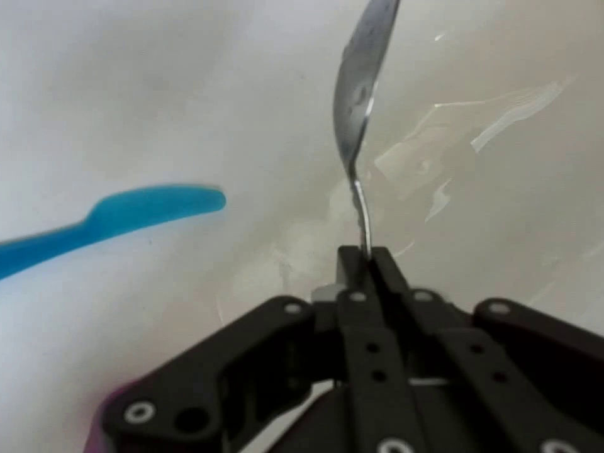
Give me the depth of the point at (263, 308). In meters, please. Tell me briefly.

The point at (263, 308) sits about 0.120 meters away.

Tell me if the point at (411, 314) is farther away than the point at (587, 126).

no

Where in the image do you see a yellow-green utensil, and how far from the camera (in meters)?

I can't tell, because I don't see any yellow-green utensil.

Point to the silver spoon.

(351, 129)

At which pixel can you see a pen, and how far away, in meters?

I don't see the pen anywhere in the frame.

